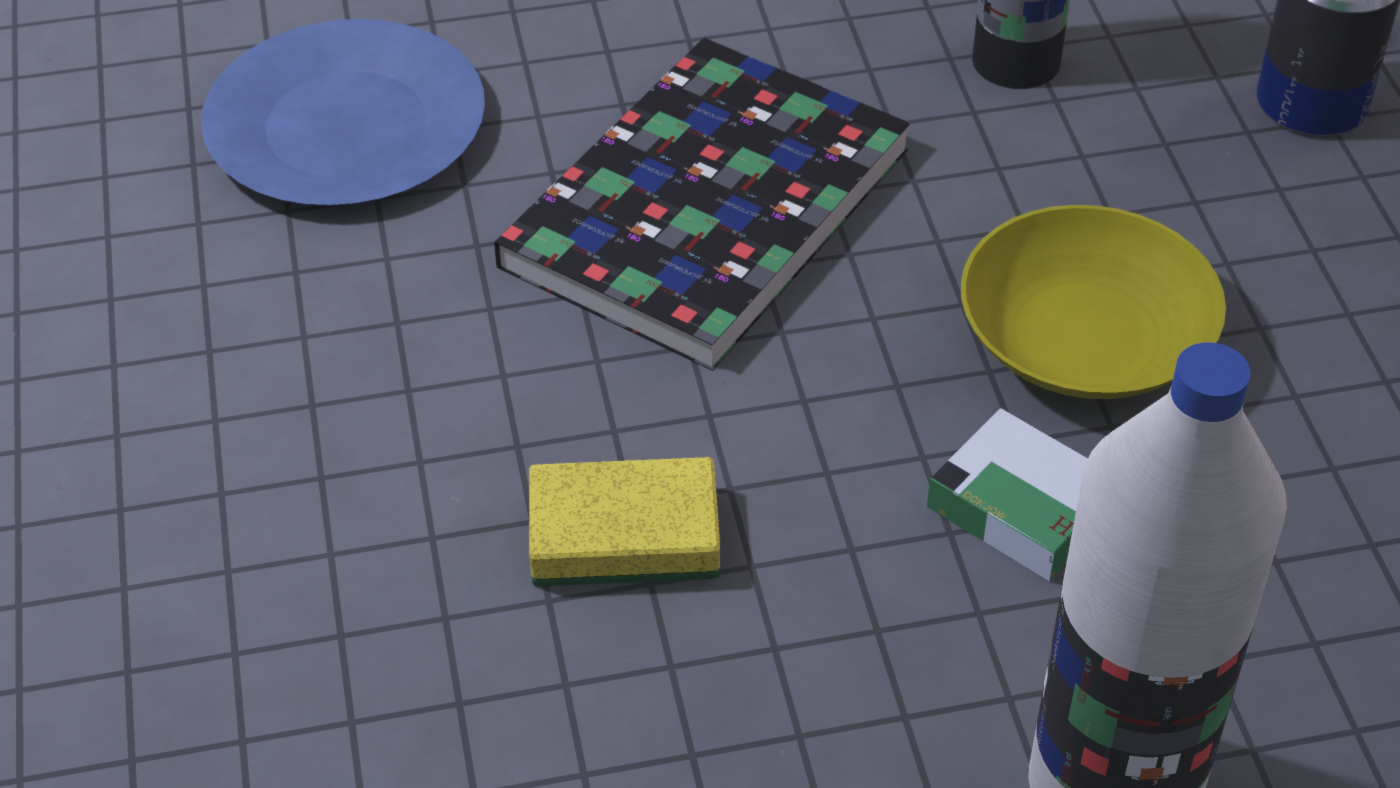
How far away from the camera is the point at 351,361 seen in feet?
4.46

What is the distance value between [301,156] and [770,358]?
1.149ft

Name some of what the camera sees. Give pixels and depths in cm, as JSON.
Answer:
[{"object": "plate", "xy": [342, 111], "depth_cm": 150.6}, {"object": "bowl", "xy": [1090, 299], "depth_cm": 138.5}]

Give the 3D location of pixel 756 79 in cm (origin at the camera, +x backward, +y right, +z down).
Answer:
(-149.6, 3.7, -20.7)

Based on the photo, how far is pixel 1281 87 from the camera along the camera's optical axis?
147.3 cm

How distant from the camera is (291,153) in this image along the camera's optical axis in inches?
58.22

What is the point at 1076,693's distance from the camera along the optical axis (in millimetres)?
1057

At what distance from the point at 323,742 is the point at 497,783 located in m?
0.10

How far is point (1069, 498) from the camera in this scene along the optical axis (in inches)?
49.29

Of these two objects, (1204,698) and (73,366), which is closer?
(1204,698)

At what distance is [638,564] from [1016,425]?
23.2 cm

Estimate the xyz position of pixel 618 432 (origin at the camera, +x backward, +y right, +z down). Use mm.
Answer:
(-1321, -47, 22)

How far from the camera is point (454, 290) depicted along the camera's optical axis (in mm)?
1399

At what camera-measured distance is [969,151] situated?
1482mm

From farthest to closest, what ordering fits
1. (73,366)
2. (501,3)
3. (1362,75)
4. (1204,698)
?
1. (501,3)
2. (1362,75)
3. (73,366)
4. (1204,698)

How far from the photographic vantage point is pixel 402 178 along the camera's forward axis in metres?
1.45

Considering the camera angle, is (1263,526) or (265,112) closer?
(1263,526)

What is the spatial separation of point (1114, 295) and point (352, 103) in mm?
518
